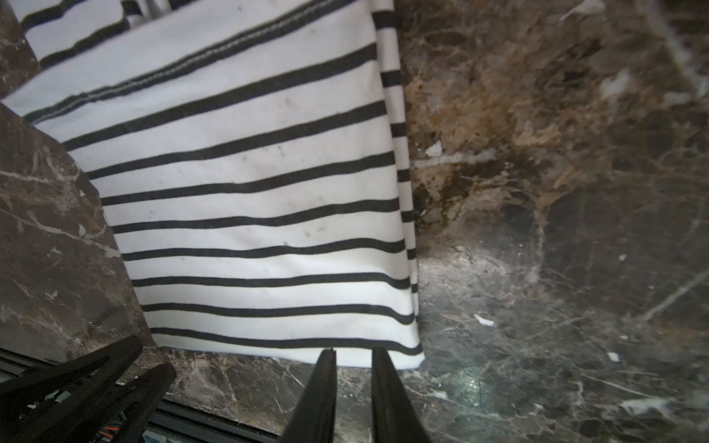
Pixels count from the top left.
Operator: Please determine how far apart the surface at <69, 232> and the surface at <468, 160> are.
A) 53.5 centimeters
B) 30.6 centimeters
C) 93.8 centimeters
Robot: B
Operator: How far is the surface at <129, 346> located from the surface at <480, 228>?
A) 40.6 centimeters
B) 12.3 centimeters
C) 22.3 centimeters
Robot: C
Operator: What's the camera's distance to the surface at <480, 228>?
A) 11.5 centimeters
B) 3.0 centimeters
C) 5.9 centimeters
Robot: A
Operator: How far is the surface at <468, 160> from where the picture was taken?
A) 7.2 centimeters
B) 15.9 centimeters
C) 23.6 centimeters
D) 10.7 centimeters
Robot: D
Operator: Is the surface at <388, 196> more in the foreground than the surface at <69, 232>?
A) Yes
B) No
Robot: A
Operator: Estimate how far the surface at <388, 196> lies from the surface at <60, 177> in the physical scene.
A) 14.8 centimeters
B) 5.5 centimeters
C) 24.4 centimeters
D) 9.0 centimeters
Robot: C
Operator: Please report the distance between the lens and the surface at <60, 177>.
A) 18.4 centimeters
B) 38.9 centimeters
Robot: A
